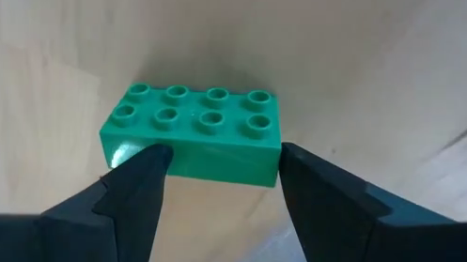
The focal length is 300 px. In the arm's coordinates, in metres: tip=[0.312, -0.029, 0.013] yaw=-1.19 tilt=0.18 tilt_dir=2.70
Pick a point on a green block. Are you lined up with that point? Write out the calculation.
Green block: at (195, 126)
Where the gripper would land: (221, 158)
Offset right in the picture ≈ -0.009 m
Offset up in the picture ≈ 0.011 m
Picture right, in the arm's axes = (cos(yaw), sin(yaw)) = (cos(-1.19), sin(-1.19)) = (0.372, -0.928)
Picture up, in the arm's axes = (-sin(yaw), cos(yaw)) = (0.928, 0.372)
Move = offset right · picture right + offset up · picture up = -0.009 · (0.372, -0.928) + 0.011 · (0.928, 0.372) = (0.007, 0.012) m
Target = tip + move = (0.312, -0.029) + (0.007, 0.012) = (0.319, -0.017) m
Distance to move = √(0.007² + 0.012²) = 0.014 m
Lined up (within 0.02 m)? 0.014 < 0.02, so yes
